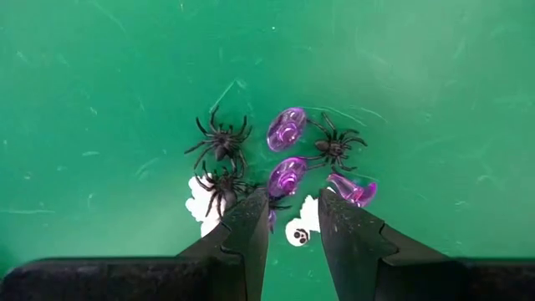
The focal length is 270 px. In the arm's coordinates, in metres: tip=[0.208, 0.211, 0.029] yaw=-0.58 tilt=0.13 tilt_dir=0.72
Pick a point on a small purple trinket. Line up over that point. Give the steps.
Small purple trinket: pixel (285, 130)
Where the gripper would land: (288, 179)
Offset right in the image: about -0.001 m
Offset up in the image: about 0.025 m
Image right, in the arm's axes = (cos(yaw), sin(yaw)) = (cos(-0.58), sin(-0.58)) = (0.836, -0.548)
Image up, in the arm's axes = (-sin(yaw), cos(yaw)) = (0.548, 0.836)
Move = offset right * image right + offset up * image up = -0.001 * (0.836, -0.548) + 0.025 * (0.548, 0.836) = (0.013, 0.021) m
Goal = tip + move = (0.208, 0.211) + (0.013, 0.021) = (0.221, 0.232) m
Distance to move = sqrt(0.013^2 + 0.021^2) = 0.025 m
Lined up before moving (within 0.02 m)? 0.025 >= 0.02, so no
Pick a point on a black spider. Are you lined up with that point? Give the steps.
Black spider: pixel (226, 141)
Where the gripper would land: (288, 179)
Offset right in the image: about -0.031 m
Offset up in the image: about 0.019 m
Image right, in the arm's axes = (cos(yaw), sin(yaw)) = (cos(-0.58), sin(-0.58)) = (0.836, -0.548)
Image up, in the arm's axes = (-sin(yaw), cos(yaw)) = (0.548, 0.836)
Move = offset right * image right + offset up * image up = -0.031 * (0.836, -0.548) + 0.019 * (0.548, 0.836) = (-0.016, 0.033) m
Goal = tip + move = (0.208, 0.211) + (-0.016, 0.033) = (0.192, 0.244) m
Distance to move = sqrt((-0.016)^2 + 0.033^2) = 0.037 m
Lined up (within 0.02 m)? 0.037 >= 0.02, so no
